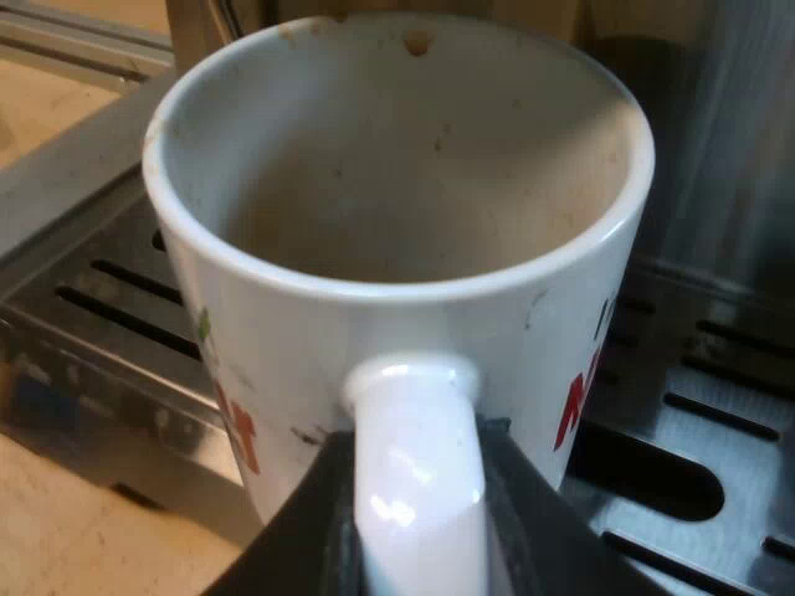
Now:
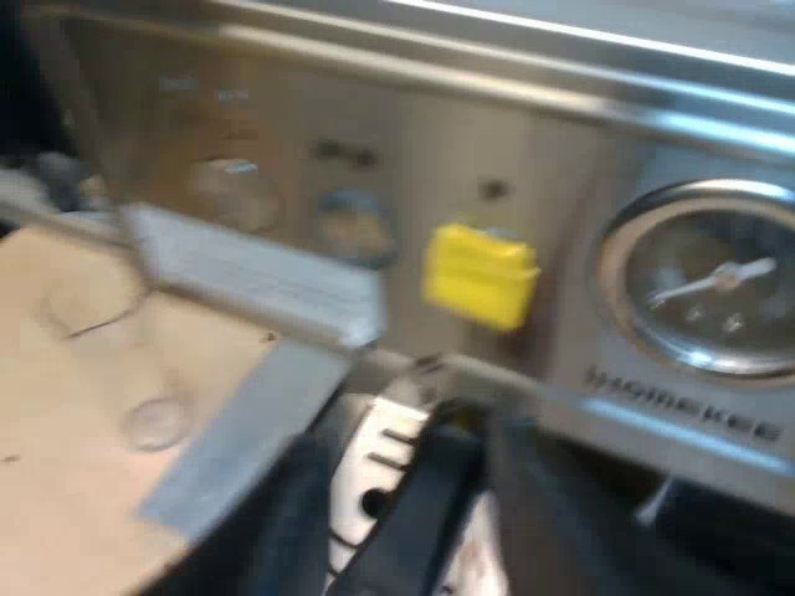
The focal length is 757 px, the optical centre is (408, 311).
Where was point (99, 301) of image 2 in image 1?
[13, 101]
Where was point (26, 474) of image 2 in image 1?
out of view
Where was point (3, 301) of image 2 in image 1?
out of view
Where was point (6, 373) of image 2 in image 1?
out of view
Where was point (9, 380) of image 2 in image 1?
out of view
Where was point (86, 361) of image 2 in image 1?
out of view
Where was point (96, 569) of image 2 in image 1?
out of view
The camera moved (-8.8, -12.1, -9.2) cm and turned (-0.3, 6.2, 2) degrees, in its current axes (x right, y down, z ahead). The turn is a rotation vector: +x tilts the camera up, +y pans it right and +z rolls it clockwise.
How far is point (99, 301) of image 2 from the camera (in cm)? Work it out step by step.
Match in image 1: (13, 101)
Lens distortion: small
Without the rotation = (13, 101) rotated by (0.3, -6.2, -2) degrees = (-107, 99)
Shift in x = -107 - 99 = -206 px
Pixels from centre = -107 - 408 = -515 px
Depth = (focal length * move right - pixels from centre * move ahead) / shift = (757 * (-8.8) - (-515) * (-9.2)) / (-206) = (-6661.6 - 4738) / (-206) = -11399.6 / (-206) = 55.3 cm
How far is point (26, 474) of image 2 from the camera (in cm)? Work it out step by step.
Match in image 1: out of view, so can't triangulate
Depth by eye ~ 45.2 cm
